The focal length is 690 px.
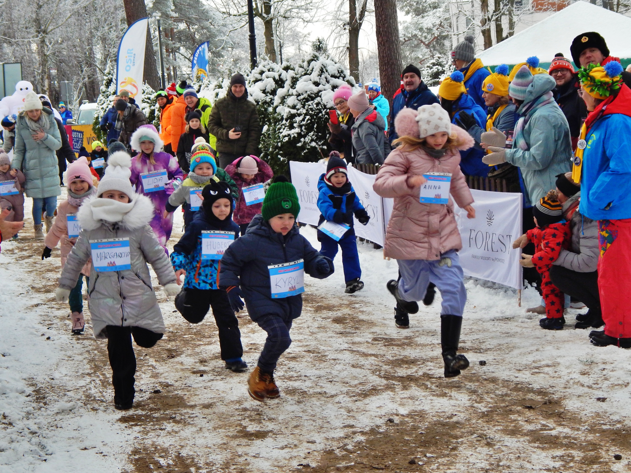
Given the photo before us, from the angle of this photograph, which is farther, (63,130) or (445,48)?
(445,48)

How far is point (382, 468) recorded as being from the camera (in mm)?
3863

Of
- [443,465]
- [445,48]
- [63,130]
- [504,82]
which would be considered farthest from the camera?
[445,48]

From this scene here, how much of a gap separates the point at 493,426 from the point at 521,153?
3.40 metres

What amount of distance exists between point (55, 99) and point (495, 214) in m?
57.5

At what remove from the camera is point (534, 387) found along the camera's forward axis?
16.3 ft

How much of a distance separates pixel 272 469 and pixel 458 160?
116 inches

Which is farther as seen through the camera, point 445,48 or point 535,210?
point 445,48

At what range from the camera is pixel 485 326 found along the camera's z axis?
22.0ft

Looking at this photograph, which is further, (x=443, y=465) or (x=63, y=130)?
(x=63, y=130)

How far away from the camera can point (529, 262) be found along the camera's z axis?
20.9 feet

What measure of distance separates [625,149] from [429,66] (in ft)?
104

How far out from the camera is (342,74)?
12.4 m

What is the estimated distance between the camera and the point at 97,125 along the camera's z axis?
2373 cm

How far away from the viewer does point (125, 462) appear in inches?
161

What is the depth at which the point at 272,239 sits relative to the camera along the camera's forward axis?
5.05 metres

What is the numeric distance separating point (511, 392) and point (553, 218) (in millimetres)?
2000

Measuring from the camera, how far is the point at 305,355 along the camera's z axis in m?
6.12

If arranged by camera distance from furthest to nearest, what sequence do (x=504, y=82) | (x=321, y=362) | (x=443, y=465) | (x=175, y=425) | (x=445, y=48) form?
(x=445, y=48)
(x=504, y=82)
(x=321, y=362)
(x=175, y=425)
(x=443, y=465)

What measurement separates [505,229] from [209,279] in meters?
3.23

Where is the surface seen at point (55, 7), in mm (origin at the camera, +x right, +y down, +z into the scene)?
(-18939, -16716, 50562)

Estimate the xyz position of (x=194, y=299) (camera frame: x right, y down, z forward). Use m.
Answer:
(-1.01, 0.52, 5.76)

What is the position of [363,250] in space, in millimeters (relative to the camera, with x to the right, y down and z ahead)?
(706, 208, 10273)
